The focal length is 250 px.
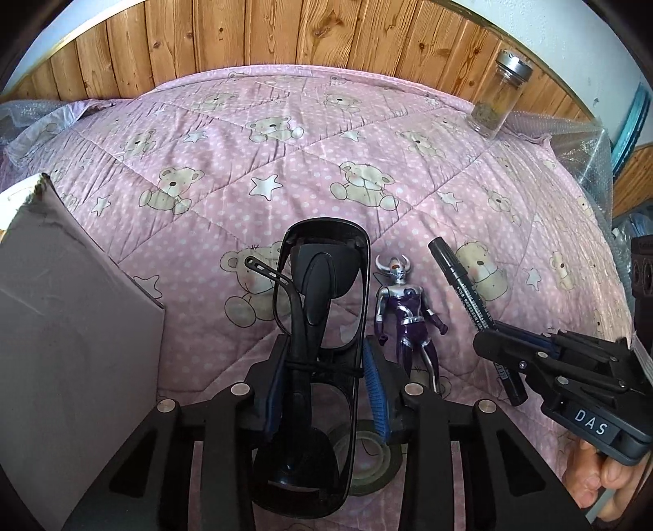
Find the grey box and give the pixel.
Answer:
[74, 327]

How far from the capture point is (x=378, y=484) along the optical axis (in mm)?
102

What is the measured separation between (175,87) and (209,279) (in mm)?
411

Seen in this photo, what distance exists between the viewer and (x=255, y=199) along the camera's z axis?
0.188 meters

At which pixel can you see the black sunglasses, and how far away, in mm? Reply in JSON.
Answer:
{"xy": [323, 286], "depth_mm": 115}

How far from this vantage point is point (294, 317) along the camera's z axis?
11.0 cm

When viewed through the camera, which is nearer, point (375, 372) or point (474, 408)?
point (474, 408)

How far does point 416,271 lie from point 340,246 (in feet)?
0.263

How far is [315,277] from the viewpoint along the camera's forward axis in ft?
0.382

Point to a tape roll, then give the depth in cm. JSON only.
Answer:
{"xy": [367, 462], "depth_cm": 11.3}

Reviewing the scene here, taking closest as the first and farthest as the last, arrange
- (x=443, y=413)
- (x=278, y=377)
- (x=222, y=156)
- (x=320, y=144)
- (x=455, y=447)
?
1. (x=443, y=413)
2. (x=278, y=377)
3. (x=455, y=447)
4. (x=222, y=156)
5. (x=320, y=144)

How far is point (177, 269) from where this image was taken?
0.152m

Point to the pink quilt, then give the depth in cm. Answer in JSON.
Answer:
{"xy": [327, 143], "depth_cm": 23.4}

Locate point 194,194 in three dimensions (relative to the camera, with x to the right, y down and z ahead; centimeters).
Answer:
(-11.2, -7.0, 18.3)

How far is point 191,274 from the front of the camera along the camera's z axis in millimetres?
153

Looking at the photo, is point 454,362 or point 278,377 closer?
point 278,377

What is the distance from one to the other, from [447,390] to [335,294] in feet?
0.339

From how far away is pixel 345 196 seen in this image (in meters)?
0.202

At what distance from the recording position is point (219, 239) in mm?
167

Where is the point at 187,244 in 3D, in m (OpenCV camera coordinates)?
(-0.101, -0.024, 0.162)

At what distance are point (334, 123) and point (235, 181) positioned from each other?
5.79 inches
